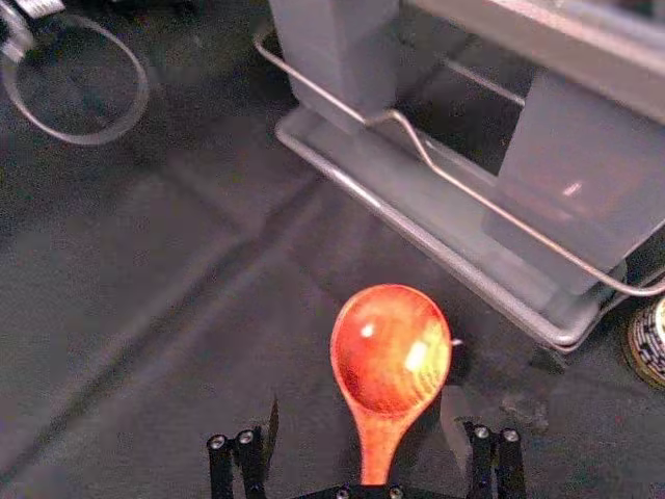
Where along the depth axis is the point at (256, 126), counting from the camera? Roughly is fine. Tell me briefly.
Somewhere near 32 cm.
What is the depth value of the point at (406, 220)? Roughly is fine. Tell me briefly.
25 cm, roughly.
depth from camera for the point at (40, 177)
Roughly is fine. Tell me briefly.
Estimated at 32 cm.
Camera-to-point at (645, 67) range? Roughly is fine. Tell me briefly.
Roughly 10 cm.
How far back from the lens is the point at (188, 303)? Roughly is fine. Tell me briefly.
The camera is 26 cm from the point at (188, 303).
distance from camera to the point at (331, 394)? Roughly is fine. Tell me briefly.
It's 23 cm away.
